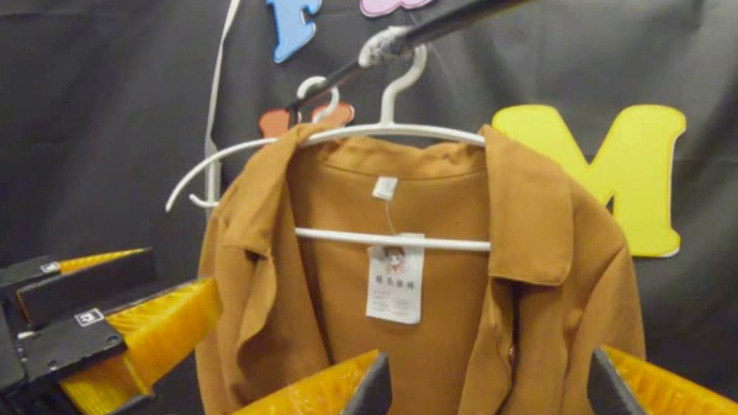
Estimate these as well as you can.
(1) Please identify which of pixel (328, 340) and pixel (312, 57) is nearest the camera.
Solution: Between pixel (328, 340) and pixel (312, 57), the one more in the foreground is pixel (328, 340).
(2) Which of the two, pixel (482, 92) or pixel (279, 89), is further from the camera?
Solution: When pixel (482, 92) and pixel (279, 89) are compared by camera distance, the farther is pixel (279, 89).
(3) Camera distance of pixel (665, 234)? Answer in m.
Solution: The estimated depth of pixel (665, 234) from the camera is 0.514 m.
